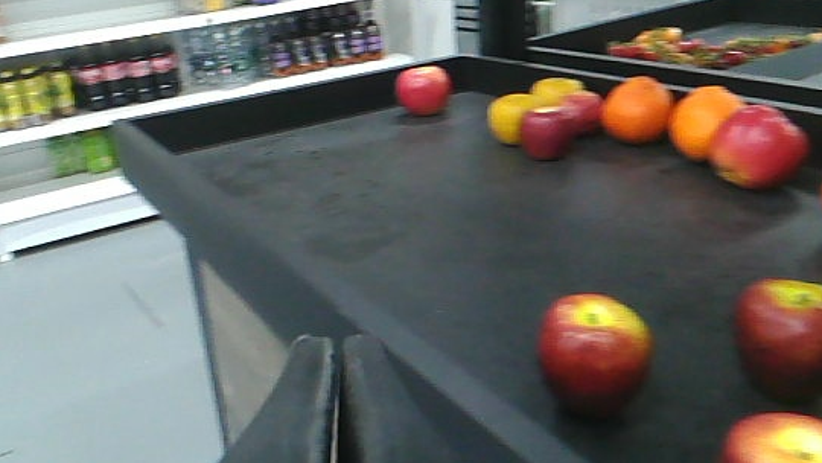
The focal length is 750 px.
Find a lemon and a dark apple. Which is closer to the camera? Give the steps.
Lemon: pixel (507, 113), depth ≈ 111.8 cm
Dark apple: pixel (594, 341), depth ≈ 49.4 cm
Compare the depths: 49.4 < 111.8
Answer: dark apple
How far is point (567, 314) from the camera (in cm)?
51.5
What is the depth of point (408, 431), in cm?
8.7
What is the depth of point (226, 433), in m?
1.401
